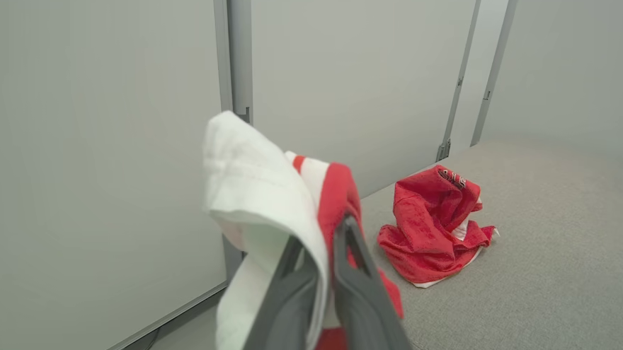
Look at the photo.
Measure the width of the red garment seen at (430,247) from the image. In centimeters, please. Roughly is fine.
Something like 16 centimeters.
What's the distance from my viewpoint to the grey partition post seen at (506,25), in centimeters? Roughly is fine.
About 120 centimeters from the camera.
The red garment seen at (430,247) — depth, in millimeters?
About 463 millimeters.
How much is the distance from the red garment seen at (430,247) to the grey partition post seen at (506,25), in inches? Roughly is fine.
Around 44 inches, point to point.
